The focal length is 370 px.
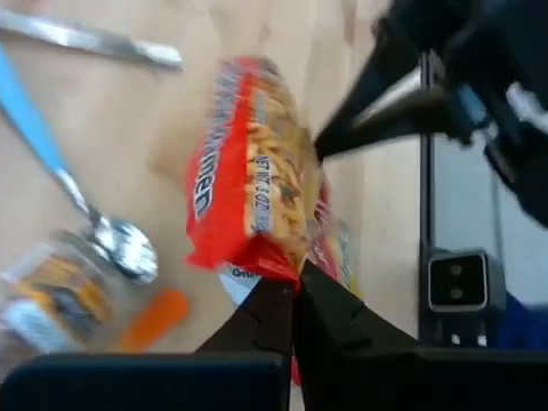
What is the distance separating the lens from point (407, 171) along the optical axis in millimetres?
337

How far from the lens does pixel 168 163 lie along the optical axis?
8.34 inches

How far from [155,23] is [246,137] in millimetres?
174

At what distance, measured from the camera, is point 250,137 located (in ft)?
0.362

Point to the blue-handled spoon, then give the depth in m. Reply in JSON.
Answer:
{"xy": [21, 114], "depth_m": 0.168}

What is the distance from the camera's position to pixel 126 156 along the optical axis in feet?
0.653

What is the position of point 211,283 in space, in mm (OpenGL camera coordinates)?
(-35, -44, -204)

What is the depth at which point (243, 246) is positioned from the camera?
0.299 ft

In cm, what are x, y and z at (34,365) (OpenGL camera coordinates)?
(-2.3, -1.5, -3.4)

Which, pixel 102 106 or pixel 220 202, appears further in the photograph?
pixel 102 106

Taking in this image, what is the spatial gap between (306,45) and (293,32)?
15mm

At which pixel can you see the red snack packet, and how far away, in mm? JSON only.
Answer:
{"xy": [252, 171], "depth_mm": 102}

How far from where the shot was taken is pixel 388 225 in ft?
0.991

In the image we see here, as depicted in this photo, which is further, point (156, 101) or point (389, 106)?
point (156, 101)

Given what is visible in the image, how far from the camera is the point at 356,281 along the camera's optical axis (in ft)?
0.868

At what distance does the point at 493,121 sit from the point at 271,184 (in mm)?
132

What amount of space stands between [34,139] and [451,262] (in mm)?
281

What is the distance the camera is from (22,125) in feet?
0.549

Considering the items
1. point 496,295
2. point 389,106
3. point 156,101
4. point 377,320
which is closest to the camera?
point 377,320
